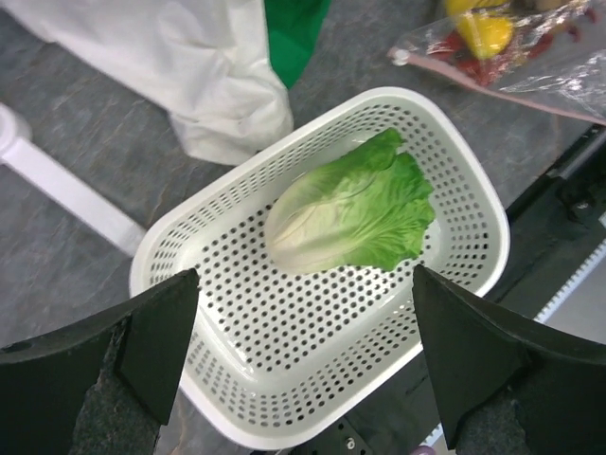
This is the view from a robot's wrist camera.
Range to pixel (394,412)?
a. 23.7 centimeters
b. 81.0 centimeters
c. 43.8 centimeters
c. 43.8 centimeters
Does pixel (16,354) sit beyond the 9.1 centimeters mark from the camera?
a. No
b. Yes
a. No
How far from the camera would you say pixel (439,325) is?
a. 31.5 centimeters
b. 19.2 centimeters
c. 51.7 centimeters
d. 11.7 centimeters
d. 11.7 centimeters
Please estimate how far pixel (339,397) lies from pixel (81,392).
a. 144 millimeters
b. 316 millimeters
b. 316 millimeters
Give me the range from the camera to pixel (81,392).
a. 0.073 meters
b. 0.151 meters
a. 0.073 meters
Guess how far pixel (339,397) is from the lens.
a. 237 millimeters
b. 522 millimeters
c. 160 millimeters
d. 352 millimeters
d. 352 millimeters
